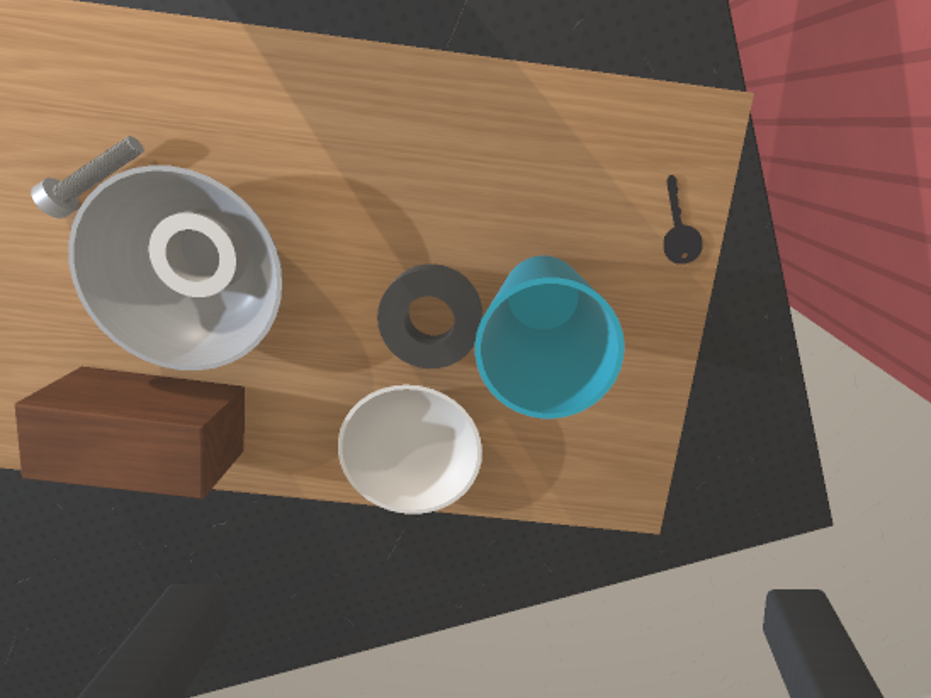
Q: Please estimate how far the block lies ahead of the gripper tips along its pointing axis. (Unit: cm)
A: 25.8 centimetres.
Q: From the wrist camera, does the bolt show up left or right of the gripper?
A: Left.
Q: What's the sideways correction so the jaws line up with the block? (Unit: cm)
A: 23.9 centimetres to the left.
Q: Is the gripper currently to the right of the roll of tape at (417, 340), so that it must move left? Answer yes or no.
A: Yes.
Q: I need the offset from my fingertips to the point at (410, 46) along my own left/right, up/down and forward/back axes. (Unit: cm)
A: 7.6 centimetres to the left; 10.9 centimetres up; 33.1 centimetres forward.
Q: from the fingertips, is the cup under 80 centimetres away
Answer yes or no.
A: Yes.
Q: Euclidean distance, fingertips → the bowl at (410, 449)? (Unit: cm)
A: 36.9 centimetres.
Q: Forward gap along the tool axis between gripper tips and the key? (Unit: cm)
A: 33.5 centimetres.
